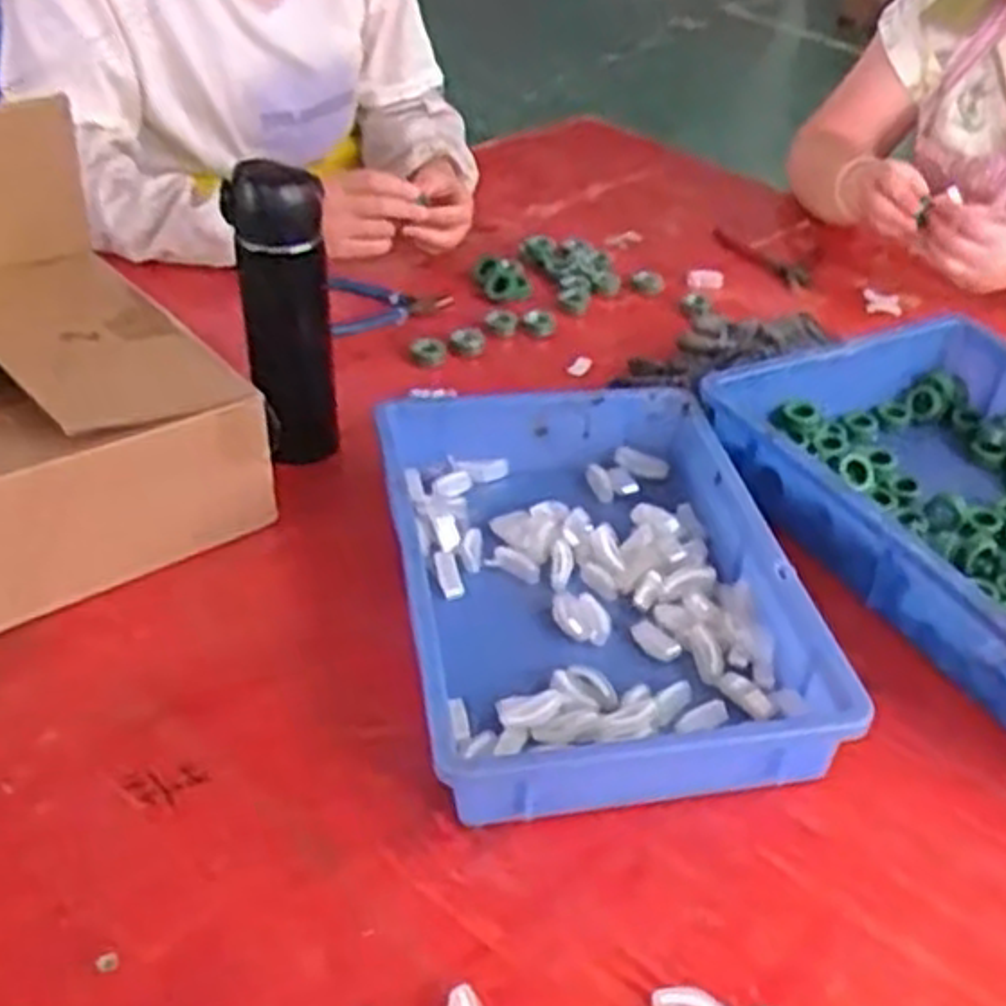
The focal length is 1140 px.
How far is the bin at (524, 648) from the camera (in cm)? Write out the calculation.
Endpoints: (423, 701), (873, 701)
Actual size: about 29.6 cm
Size in pixels = 873 - 423 = 450 px
Distance = focal length * actual size / size in pixels = 1140 * 29.6 / 450 = 75.0 cm
